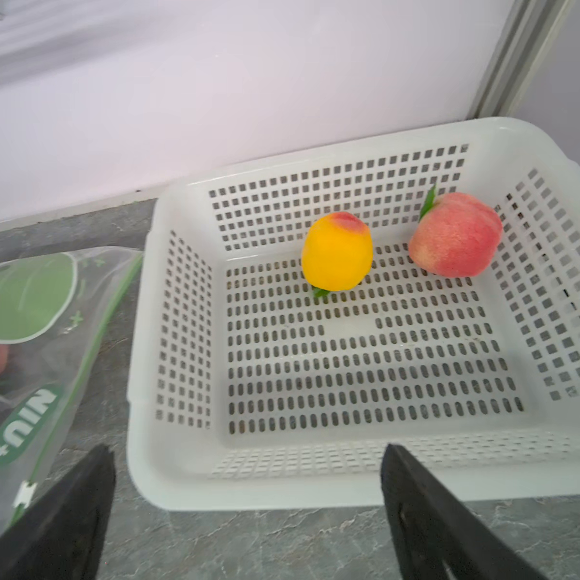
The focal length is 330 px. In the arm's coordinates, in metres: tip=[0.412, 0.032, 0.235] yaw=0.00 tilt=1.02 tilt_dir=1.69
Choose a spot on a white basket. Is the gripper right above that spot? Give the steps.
White basket: at (530, 373)
Spot straight below the gripper: (286, 480)
Offset right in the picture ≈ 0.206 m
Offset up in the picture ≈ 0.077 m
Picture right, in the arm's axes = (cos(yaw), sin(yaw)) = (cos(0.00), sin(0.00)) = (1.000, 0.000)
Picture up, in the arm's axes = (-sin(yaw), cos(yaw)) = (0.000, 1.000)
Move = offset right × picture right + offset up × picture up = 0.206 × (1.000, 0.000) + 0.077 × (0.000, 1.000) = (0.206, 0.077) m
Goal = tip + move = (0.412, 0.032) + (0.206, 0.077) = (0.618, 0.109) m
Distance to move = √(0.206² + 0.077²) = 0.220 m
Lined up (within 0.02 m)? 0.220 ≥ 0.02, so no
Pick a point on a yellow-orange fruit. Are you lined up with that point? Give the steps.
Yellow-orange fruit: at (337, 252)
Spot straight below the gripper: (286, 480)
Offset right in the picture ≈ 0.055 m
Offset up in the picture ≈ 0.172 m
Picture right, in the arm's axes = (cos(yaw), sin(yaw)) = (cos(0.00), sin(0.00)) = (1.000, 0.000)
Picture up, in the arm's axes = (-sin(yaw), cos(yaw)) = (0.000, 1.000)
Move = offset right × picture right + offset up × picture up = 0.055 × (1.000, 0.000) + 0.172 × (0.000, 1.000) = (0.055, 0.172) m
Goal = tip + move = (0.412, 0.032) + (0.055, 0.172) = (0.467, 0.204) m
Distance to move = √(0.055² + 0.172²) = 0.181 m
Lined up (within 0.02 m)? 0.181 ≥ 0.02, so no
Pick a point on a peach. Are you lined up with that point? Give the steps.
Peach: at (456, 236)
Spot straight below the gripper: (286, 480)
Offset right in the picture ≈ 0.155 m
Offset up in the picture ≈ 0.173 m
Picture right, in the arm's axes = (cos(yaw), sin(yaw)) = (cos(0.00), sin(0.00)) = (1.000, 0.000)
Picture up, in the arm's axes = (-sin(yaw), cos(yaw)) = (0.000, 1.000)
Move = offset right × picture right + offset up × picture up = 0.155 × (1.000, 0.000) + 0.173 × (0.000, 1.000) = (0.155, 0.173) m
Goal = tip + move = (0.412, 0.032) + (0.155, 0.173) = (0.567, 0.205) m
Distance to move = √(0.155² + 0.173²) = 0.232 m
Lined up (within 0.02 m)? 0.232 ≥ 0.02, so no
